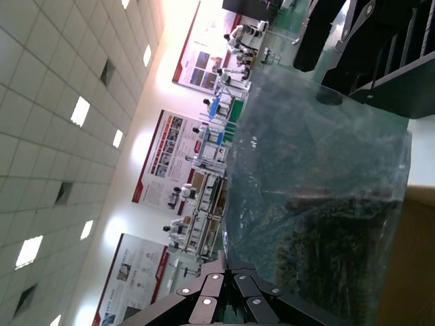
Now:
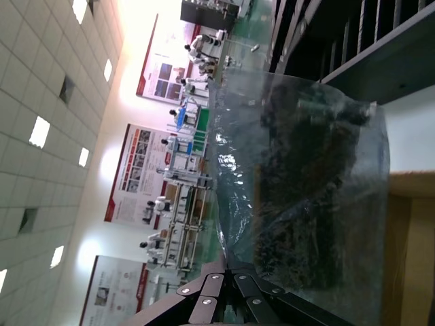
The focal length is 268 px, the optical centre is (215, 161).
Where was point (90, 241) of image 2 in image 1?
[117, 219]
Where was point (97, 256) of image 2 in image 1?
[122, 234]
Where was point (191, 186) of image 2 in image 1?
[218, 176]
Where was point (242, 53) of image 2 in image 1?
[283, 46]
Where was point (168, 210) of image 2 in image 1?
[193, 197]
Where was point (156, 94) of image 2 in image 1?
[192, 82]
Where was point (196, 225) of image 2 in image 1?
[219, 216]
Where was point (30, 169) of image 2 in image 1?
[69, 145]
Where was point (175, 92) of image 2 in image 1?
[210, 81]
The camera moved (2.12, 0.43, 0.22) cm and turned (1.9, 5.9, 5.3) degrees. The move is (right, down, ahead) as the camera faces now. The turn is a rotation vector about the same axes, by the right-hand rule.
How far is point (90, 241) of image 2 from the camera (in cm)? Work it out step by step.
In image 1: (117, 219)
Lens distortion: small
With the camera's turn undone = (117, 219) rotated by (-1.9, -5.9, -5.3) degrees = (90, 242)
Shift in y = 242 - 241 = 1 px, too small to triangulate
Depth ≈ 750.9 cm
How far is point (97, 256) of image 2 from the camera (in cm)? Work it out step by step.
In image 1: (122, 234)
Lens distortion: small
With the camera's turn undone = (122, 234) rotated by (-1.9, -5.9, -5.3) degrees = (97, 257)
Shift in y = 257 - 256 = 1 px, too small to triangulate
Depth ≈ 743.7 cm
